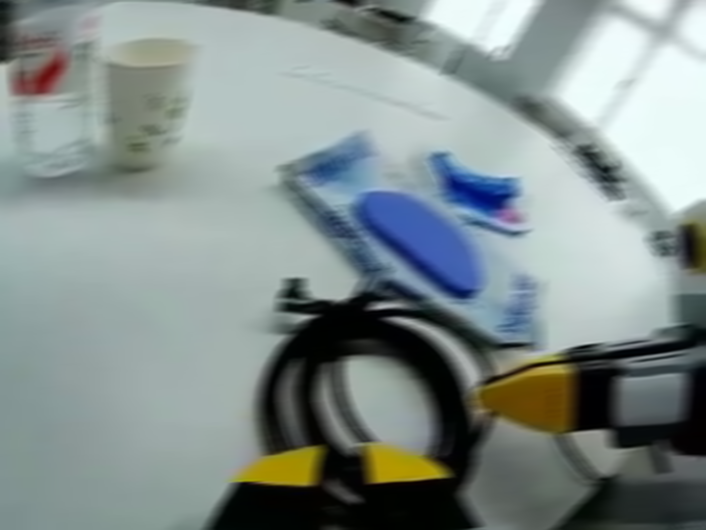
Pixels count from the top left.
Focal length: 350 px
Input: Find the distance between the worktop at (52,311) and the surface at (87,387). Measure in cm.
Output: Just about 4.6 cm.
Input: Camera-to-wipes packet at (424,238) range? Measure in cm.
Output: The wipes packet at (424,238) sits about 25.9 cm away.
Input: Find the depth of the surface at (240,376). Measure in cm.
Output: Roughly 14.6 cm.
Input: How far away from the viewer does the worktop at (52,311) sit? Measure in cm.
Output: 12.1 cm, roughly.
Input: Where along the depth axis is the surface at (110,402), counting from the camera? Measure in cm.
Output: 11.1 cm or so.
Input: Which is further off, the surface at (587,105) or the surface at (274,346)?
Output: That would be the surface at (587,105).
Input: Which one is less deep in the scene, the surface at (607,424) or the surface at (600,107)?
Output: It looks like the surface at (607,424) is nearer.
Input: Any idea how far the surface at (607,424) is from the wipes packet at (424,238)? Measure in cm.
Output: Looks like 18.5 cm.
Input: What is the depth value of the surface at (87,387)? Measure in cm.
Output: Somewhere near 10.9 cm.
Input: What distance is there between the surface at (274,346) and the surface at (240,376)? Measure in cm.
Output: Looks like 2.4 cm.
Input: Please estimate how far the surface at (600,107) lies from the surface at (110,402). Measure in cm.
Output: Estimated: 311.2 cm.
